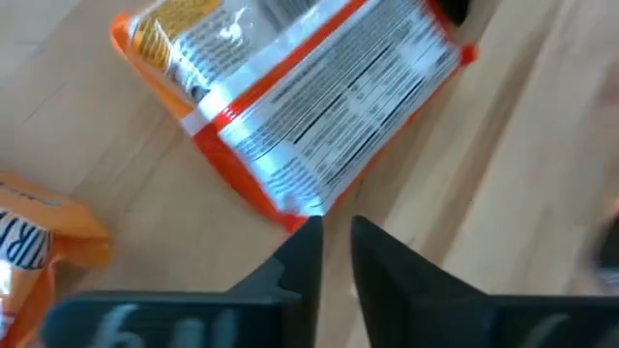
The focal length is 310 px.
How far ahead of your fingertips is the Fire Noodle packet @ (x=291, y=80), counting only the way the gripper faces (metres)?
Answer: 0.031 m
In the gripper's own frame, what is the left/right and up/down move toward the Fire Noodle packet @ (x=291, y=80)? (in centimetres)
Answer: Left 1.8 cm, then up 4.9 cm
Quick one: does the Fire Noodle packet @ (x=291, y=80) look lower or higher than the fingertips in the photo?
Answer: Higher
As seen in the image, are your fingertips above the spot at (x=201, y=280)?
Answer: Yes
